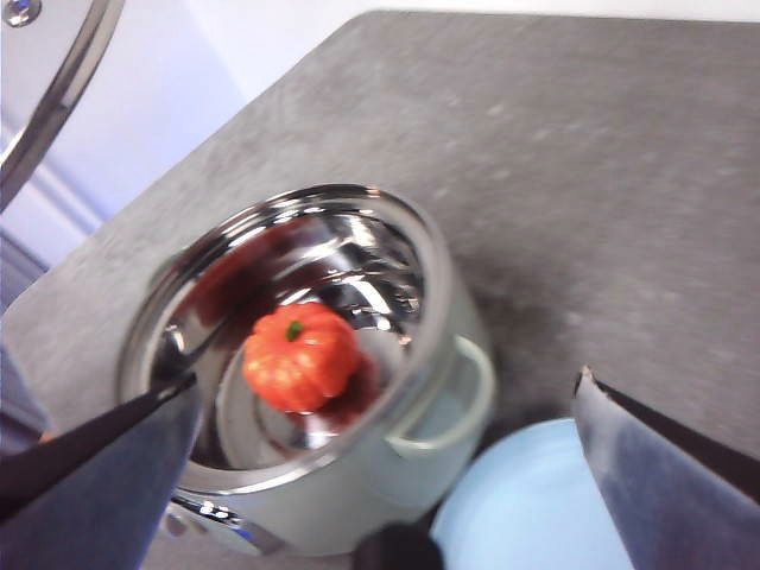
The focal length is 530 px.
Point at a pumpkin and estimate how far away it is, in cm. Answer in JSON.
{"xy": [302, 347], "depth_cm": 36.6}
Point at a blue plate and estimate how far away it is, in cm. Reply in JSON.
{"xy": [526, 510], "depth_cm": 34.8}
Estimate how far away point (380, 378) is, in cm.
43.0
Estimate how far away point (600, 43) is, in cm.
63.9
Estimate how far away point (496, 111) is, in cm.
62.8
